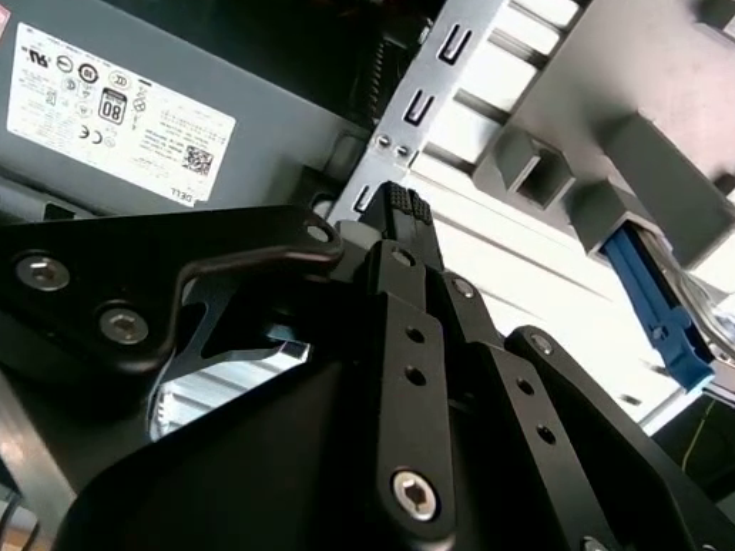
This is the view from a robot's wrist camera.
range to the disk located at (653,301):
0.30 m
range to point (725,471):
1.79 m
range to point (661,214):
0.28 m
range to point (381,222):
0.15 m
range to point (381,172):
0.19 m
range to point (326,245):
0.11 m
